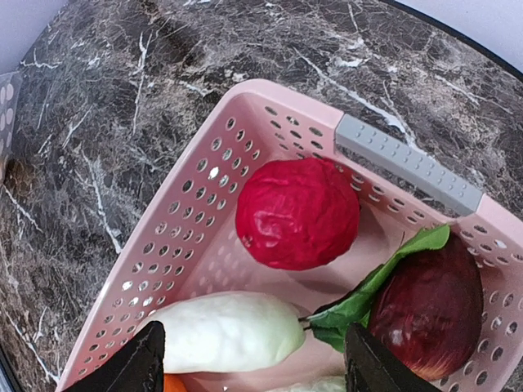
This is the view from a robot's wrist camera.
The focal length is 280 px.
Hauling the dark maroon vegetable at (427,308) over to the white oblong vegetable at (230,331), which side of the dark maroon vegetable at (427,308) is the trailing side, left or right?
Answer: right
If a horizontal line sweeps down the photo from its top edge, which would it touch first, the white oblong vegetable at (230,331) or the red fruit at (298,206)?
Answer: the red fruit
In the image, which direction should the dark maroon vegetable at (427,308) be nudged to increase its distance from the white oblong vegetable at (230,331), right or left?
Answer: right
